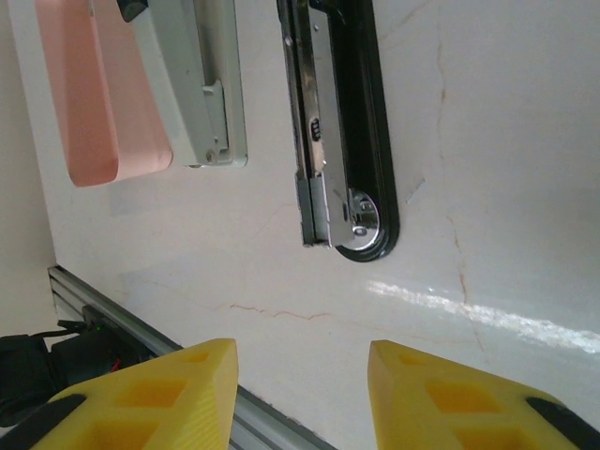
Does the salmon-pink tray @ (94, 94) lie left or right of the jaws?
left
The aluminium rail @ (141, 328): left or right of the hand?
left
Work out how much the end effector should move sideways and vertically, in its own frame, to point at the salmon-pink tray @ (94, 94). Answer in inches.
7.8 inches to the left and 1.1 inches up
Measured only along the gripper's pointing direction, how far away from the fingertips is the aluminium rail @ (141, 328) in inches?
9.7 inches
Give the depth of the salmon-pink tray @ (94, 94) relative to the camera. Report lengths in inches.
13.6 inches
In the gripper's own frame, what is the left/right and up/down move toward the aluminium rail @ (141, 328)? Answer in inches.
7.1 inches to the left and 8.6 inches down
